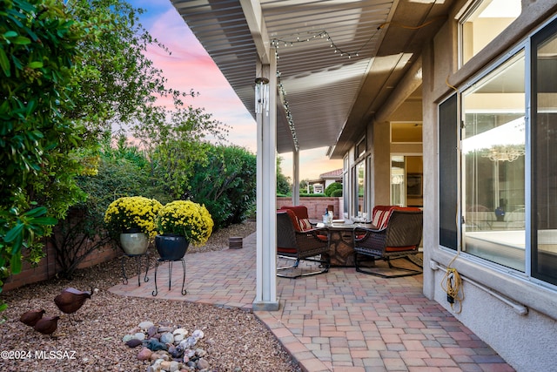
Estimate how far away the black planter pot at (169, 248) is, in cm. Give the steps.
Edge pixels: (155, 246), (188, 246)
Real size: about 38.1 cm
Size in pixels = 188 - 155 = 33 px
Focal length: about 370 px
Distance from the camera = focal length * real size / size in pixels = 370 * 38.1 / 33 = 427.2 cm
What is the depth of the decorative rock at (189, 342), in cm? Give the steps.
Edge pixels: (180, 348), (197, 338)
Real size: about 14.3 cm
Size in pixels = sqrt((197 - 180)^2 + (348 - 338)^2) = 20 px
Distance from the camera = focal length * real size / size in pixels = 370 * 14.3 / 20 = 264.6 cm
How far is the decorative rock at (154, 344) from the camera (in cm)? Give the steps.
Edge pixels: (146, 339), (166, 350)
Real size: about 15.8 cm
Size in pixels = sqrt((166 - 146)^2 + (350 - 339)^2) = 23 px
Distance from the camera = focal length * real size / size in pixels = 370 * 15.8 / 23 = 254.2 cm
